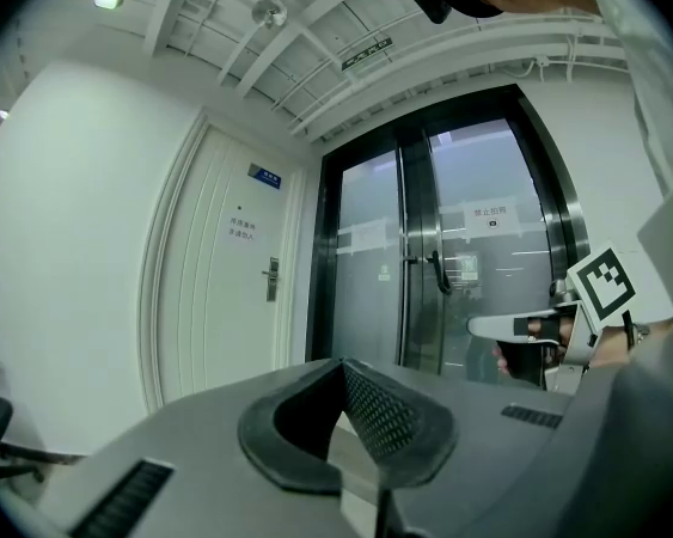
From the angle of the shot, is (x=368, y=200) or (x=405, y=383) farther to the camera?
(x=368, y=200)

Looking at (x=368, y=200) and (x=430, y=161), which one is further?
(x=368, y=200)

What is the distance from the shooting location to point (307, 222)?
5.219 ft

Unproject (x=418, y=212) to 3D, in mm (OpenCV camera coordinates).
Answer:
(562, -390, 1140)

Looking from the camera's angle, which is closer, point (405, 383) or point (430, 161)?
point (405, 383)

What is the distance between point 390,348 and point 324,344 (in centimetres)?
63.9

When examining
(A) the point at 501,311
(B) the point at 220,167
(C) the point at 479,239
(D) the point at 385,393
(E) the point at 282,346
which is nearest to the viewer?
(D) the point at 385,393

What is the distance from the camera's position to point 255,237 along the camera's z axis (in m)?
1.248

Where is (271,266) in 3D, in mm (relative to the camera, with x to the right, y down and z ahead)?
(-497, -24, 1345)

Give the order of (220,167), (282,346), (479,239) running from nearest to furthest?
(479,239) < (220,167) < (282,346)

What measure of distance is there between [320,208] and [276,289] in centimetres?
86.7

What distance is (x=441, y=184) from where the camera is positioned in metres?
1.059

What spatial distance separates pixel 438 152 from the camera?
1092 millimetres

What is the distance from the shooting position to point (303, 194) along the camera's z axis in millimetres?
1538

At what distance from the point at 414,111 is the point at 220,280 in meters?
1.959

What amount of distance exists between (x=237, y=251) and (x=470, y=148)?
1.768 m

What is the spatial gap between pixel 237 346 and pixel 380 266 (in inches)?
46.15

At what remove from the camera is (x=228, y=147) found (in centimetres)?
106.1

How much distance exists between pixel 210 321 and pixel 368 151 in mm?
1905

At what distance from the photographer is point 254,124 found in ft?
3.806

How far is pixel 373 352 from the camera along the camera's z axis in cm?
123.4

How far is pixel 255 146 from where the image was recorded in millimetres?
1191

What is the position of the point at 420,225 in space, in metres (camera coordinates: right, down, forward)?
(0.559, -0.294, 1.127)
